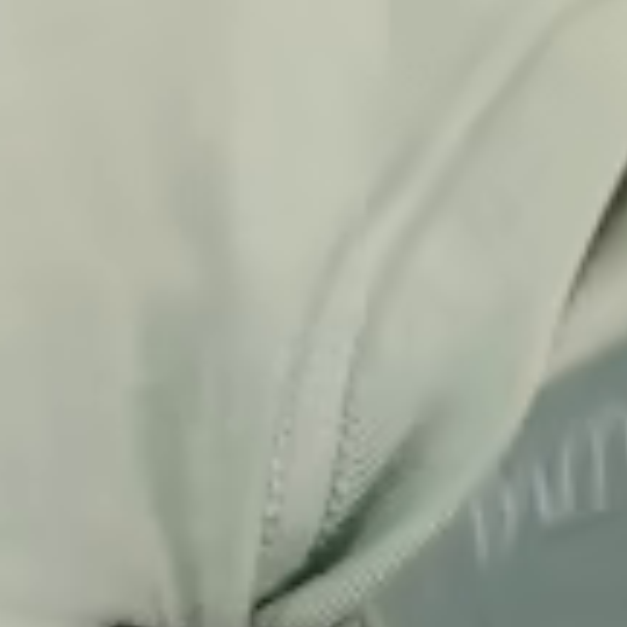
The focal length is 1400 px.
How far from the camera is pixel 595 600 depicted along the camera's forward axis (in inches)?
16.55

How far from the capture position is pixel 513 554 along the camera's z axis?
1.375ft

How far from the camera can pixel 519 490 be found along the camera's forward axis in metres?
0.417

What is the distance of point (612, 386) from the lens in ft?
1.353

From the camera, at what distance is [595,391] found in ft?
1.354
